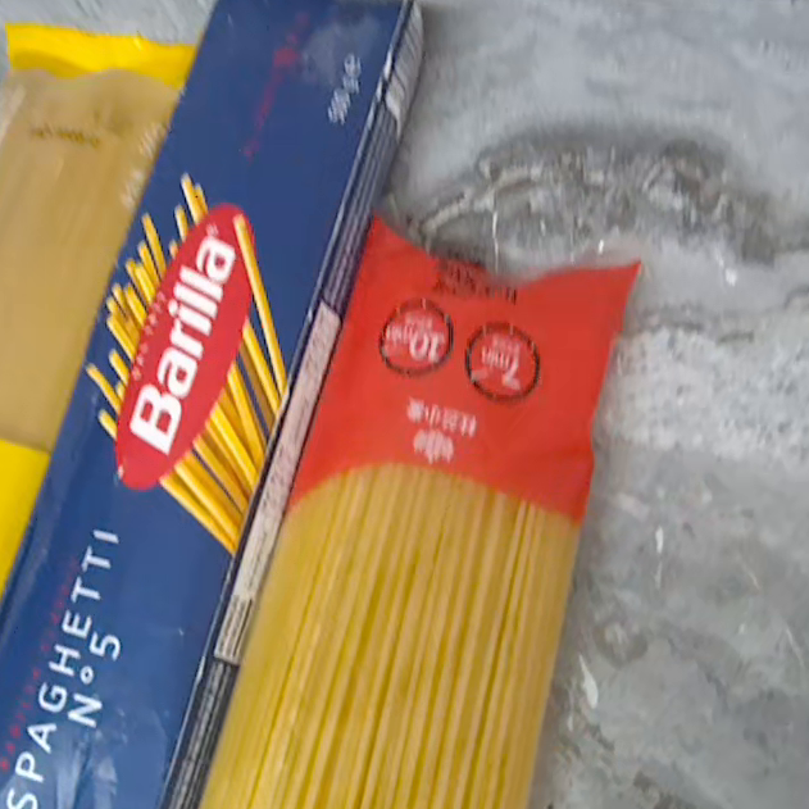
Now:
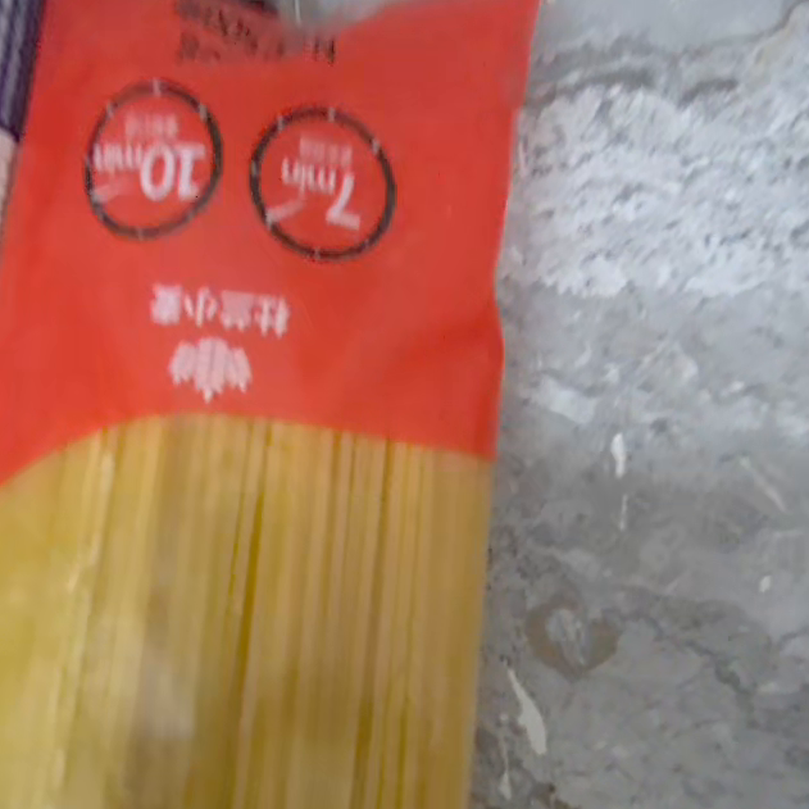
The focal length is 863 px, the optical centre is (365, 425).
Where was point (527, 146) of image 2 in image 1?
[622, 357]
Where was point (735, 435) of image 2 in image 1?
[732, 538]
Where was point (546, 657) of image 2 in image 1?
[603, 650]
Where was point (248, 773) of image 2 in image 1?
[428, 658]
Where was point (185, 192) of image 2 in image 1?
[431, 357]
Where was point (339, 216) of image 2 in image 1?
[508, 380]
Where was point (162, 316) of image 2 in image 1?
[412, 416]
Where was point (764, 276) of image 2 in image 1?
[760, 448]
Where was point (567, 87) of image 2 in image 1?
[650, 326]
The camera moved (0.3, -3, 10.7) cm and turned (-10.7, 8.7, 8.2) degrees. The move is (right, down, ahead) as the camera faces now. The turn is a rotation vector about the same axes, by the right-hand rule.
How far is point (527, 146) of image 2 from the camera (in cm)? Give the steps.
Match in image 1: (622, 357)
Lens distortion: small, but non-square pixels can throw off triangulation
Depth by eye: about 15.2 cm
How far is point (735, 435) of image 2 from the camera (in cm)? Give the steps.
Match in image 1: (732, 538)
Lens distortion: small
With the camera's turn undone = (732, 538) rotated by (10.7, -8.7, -8.2) degrees = (586, 333)
Shift in x = 586 - 735 = -149 px
Pixels from centre = 586 - 365 = 221 px
Depth = (focal length * move right - pixels from centre * move ahead) / shift = (863 * 0.3 - 221 * 10.7) / (-149) = (258.9 - 2364.7) / (-149) = -2105.8 / (-149) = 14.1 cm
